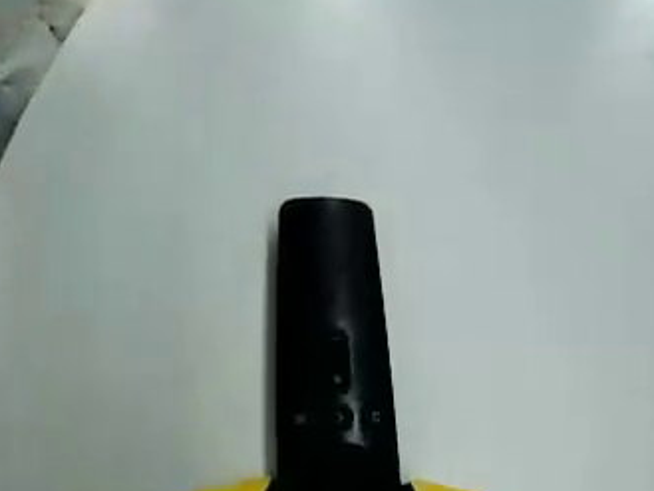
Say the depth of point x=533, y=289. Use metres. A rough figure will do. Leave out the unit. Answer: 0.16
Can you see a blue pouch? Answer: no
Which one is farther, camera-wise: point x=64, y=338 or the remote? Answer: point x=64, y=338
